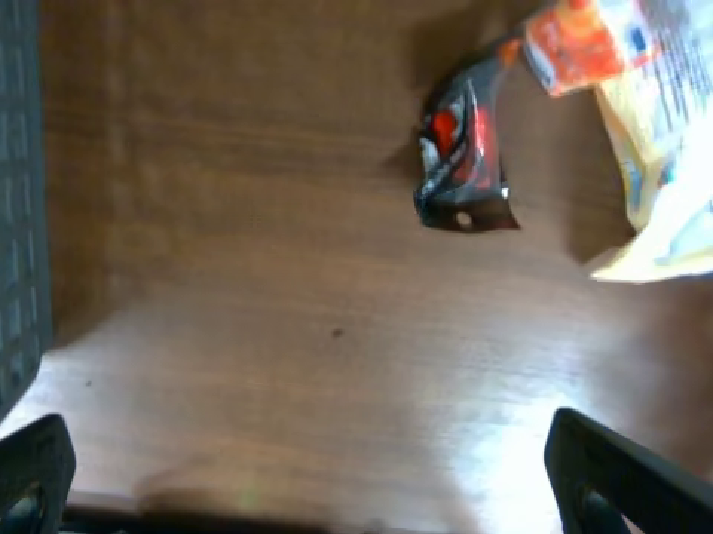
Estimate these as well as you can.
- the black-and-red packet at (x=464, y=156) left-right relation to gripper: Right.
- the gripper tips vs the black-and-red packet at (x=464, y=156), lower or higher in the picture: Lower.
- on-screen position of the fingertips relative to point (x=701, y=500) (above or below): Above.
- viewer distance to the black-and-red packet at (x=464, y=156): 30.8 cm.
